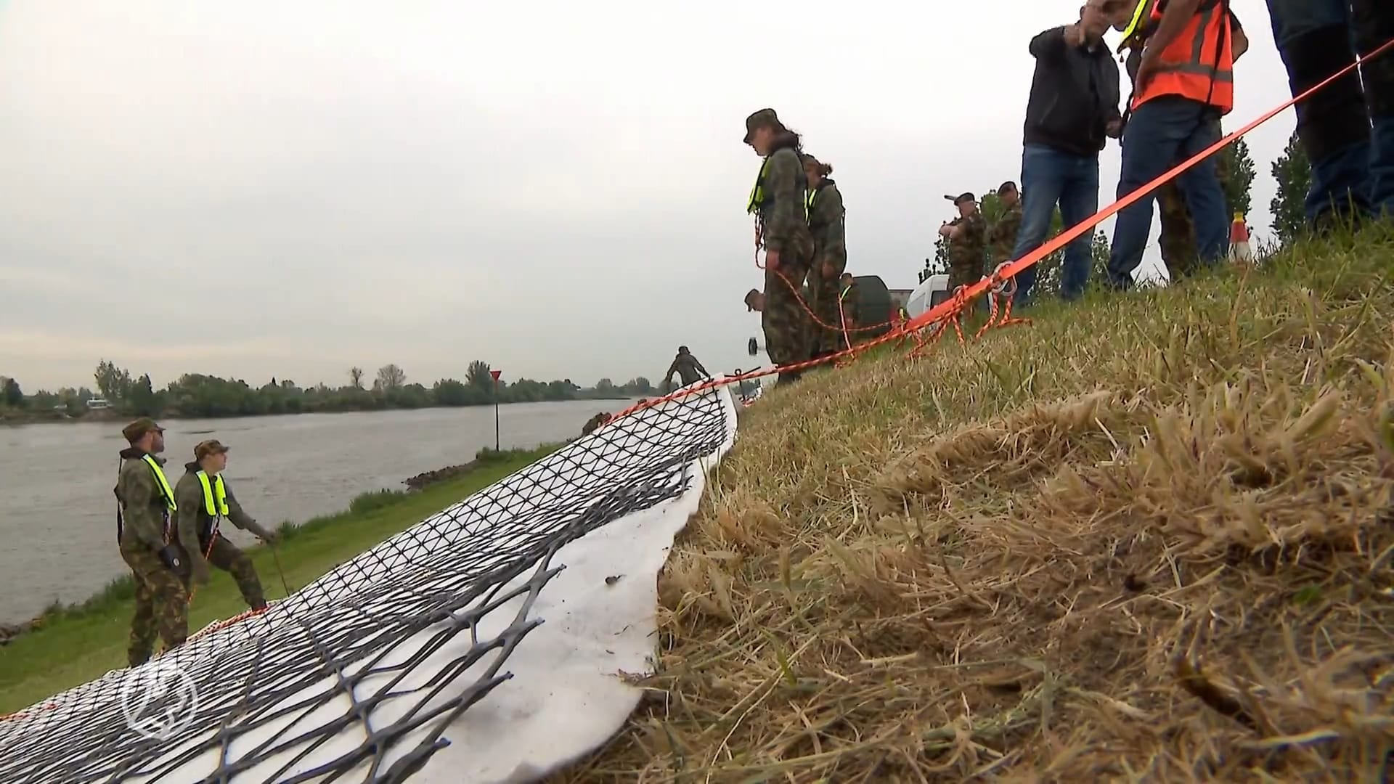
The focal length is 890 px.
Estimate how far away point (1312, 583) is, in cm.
169.6
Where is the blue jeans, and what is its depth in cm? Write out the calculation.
Location: (1153, 160)
Edge pixels: (1130, 286), (1183, 98)
Size in pixels = √((1183 − 1130)² + (286 − 98)²) = 195 px
True size ≈ 85.5 cm
Depth = focal length × true size / size in pixels = 890 × 85.5 / 195 = 390.2 cm
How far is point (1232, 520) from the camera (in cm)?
176.5
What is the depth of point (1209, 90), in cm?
378.2
